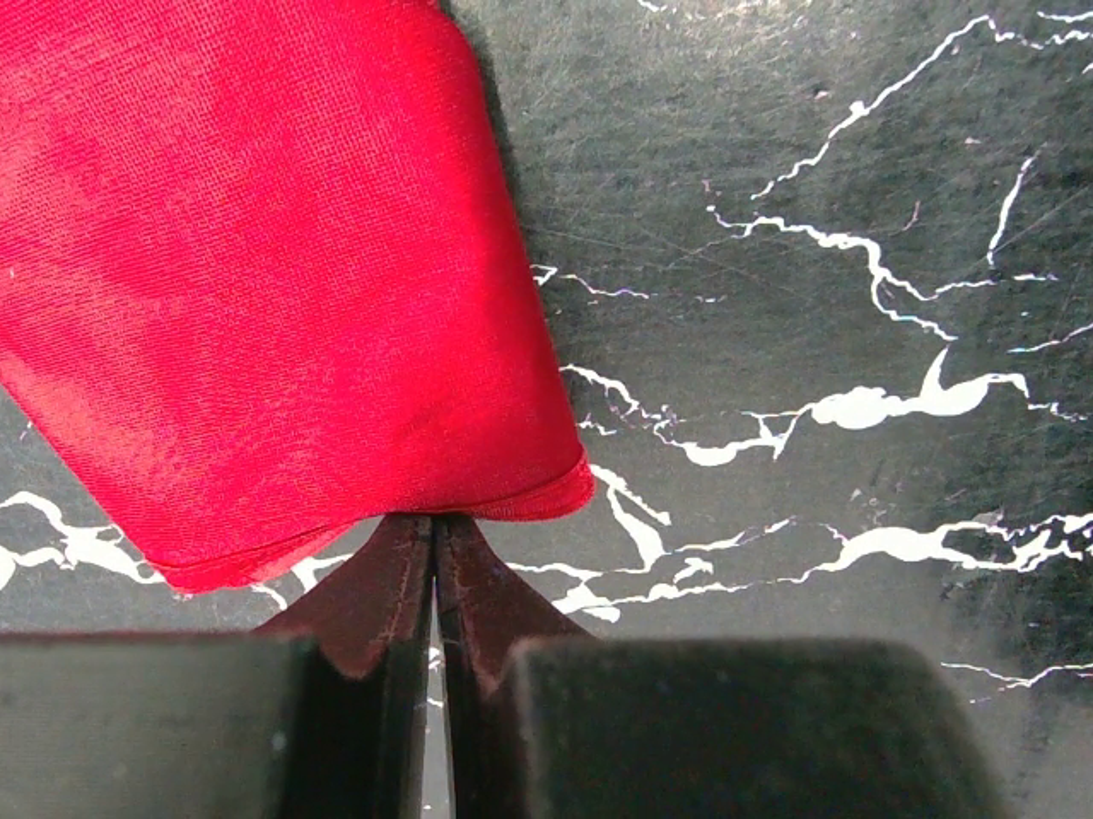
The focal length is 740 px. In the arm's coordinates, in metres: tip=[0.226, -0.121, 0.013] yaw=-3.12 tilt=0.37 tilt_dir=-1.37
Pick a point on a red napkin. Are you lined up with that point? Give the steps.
Red napkin: at (178, 188)
Spot straight below the gripper: (433, 500)
Error right in the image ~ -0.037 m
Error up in the image ~ 0.065 m
Image right, in the arm's axes = (cos(yaw), sin(yaw)) = (cos(-3.12), sin(-3.12)) = (-1.000, -0.022)
Image up, in the arm's axes = (-sin(yaw), cos(yaw)) = (0.022, -1.000)
Move = error right * image right + error up * image up = -0.037 * (-1.000, -0.022) + 0.065 * (0.022, -1.000) = (0.038, -0.064) m
Goal = tip + move = (0.226, -0.121) + (0.038, -0.064) = (0.264, -0.185) m
Distance to move = sqrt(0.038**2 + (-0.064)**2) = 0.074 m
Lined up (within 0.02 m)? 0.074 >= 0.02, so no
